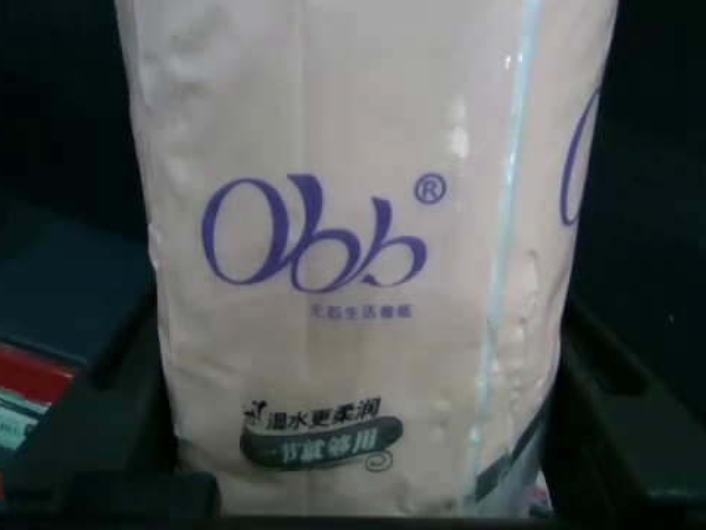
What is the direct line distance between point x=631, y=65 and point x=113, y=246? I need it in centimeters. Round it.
47 cm
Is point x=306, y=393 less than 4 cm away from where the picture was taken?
no
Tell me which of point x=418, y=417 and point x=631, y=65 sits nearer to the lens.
point x=418, y=417
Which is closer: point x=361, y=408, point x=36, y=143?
point x=361, y=408
